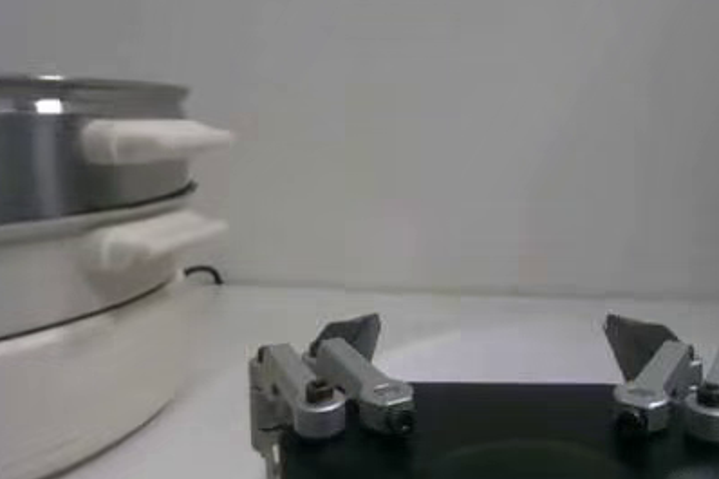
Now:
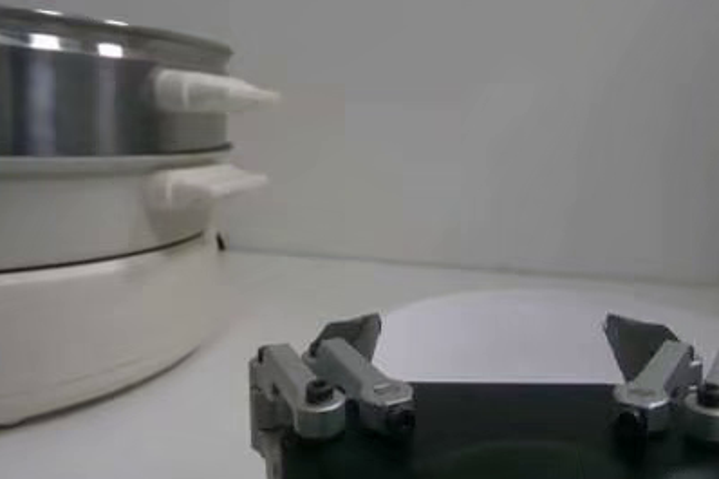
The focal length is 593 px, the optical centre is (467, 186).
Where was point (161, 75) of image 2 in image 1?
[87, 129]
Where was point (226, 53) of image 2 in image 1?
[180, 93]
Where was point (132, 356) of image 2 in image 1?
[82, 429]
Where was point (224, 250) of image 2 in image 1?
[218, 283]
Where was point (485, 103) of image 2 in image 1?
[480, 120]
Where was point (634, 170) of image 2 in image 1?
[644, 181]
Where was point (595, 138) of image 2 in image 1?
[599, 149]
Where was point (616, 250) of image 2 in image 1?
[630, 267]
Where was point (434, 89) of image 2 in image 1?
[426, 108]
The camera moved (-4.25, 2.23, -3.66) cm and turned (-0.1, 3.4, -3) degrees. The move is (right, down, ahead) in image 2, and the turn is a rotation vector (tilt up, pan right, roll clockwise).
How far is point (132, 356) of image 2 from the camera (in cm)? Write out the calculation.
Match in image 1: (82, 429)
Lens distortion: small
Corrected for the turn = (82, 429) rotated by (0.1, -3.4, 3) degrees = (17, 416)
Disparity in x = 17 - 132 = -115 px
Pixels from centre = 17 - 467 = -450 px
Depth = (focal length * move right - pixels from centre * move ahead) / disparity = (593 * (-4.25) - (-450) * (-3.66)) / (-115) = (-2520.25 - 1647) / (-115) = -4167.25 / (-115) = 36.2 cm
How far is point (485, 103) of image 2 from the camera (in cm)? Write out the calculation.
Match in image 1: (480, 120)
Lens distortion: small
Corrected for the turn = (480, 120) rotated by (0.1, -3.4, 3) degrees = (448, 119)
Disparity in x = 448 - 485 = -37 px
Pixels from centre = 448 - 467 = -19 px
Depth = (focal length * move right - pixels from centre * move ahead) / disparity = (593 * (-4.25) - (-19) * (-3.66)) / (-37) = (-2520.25 - 69.54) / (-37) = -2589.79 / (-37) = 70.0 cm
